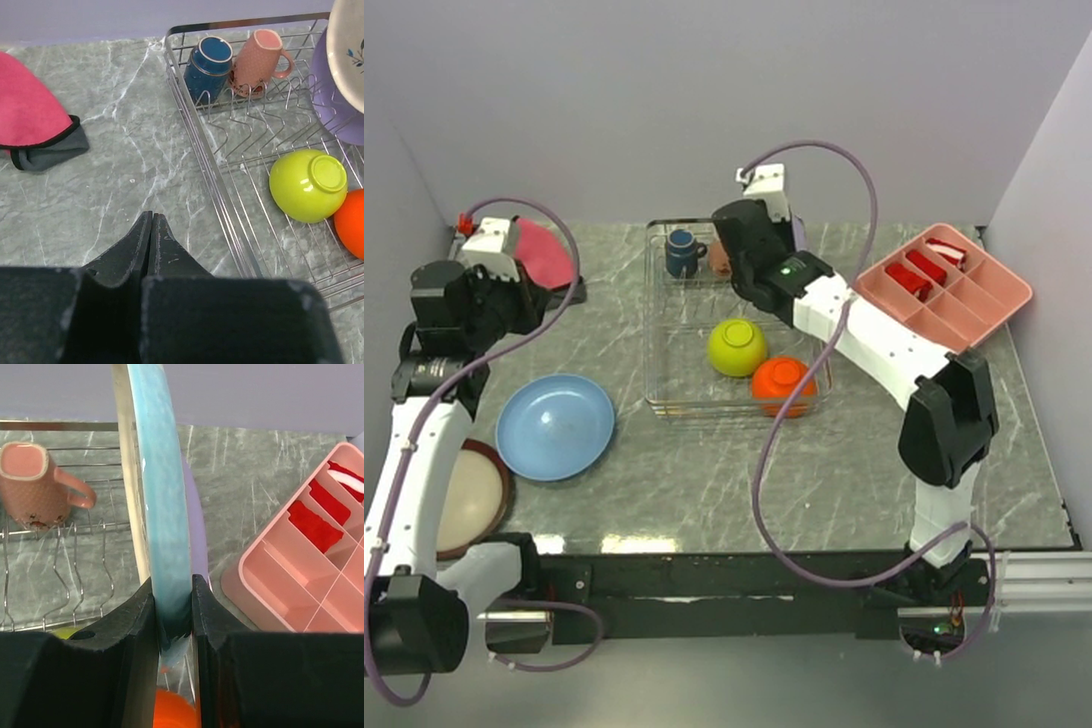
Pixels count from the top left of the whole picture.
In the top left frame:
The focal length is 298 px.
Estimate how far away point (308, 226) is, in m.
0.457
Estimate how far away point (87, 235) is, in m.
0.399
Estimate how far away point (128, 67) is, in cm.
51.2
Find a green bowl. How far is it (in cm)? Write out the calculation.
Position in the image: (308, 184)
Edge pixels: (307, 148), (307, 222)
Apparent span = 222 - 148 = 74 px
Actual span ≈ 10.4 cm
Distance = focal length × actual span / apparent span = 298 × 10.4 / 74 = 41.9 cm
